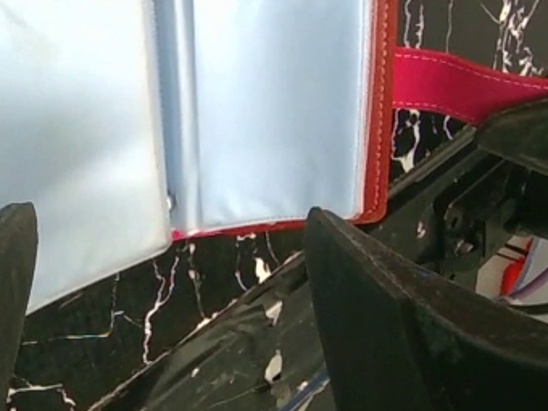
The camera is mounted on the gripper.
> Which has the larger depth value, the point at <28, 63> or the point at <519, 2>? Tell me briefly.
Farther: the point at <519, 2>
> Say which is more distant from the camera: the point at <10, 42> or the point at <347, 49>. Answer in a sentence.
My answer is the point at <347, 49>.
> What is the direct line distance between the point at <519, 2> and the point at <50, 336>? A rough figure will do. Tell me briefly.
About 306 mm.
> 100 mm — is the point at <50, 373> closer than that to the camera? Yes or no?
No.
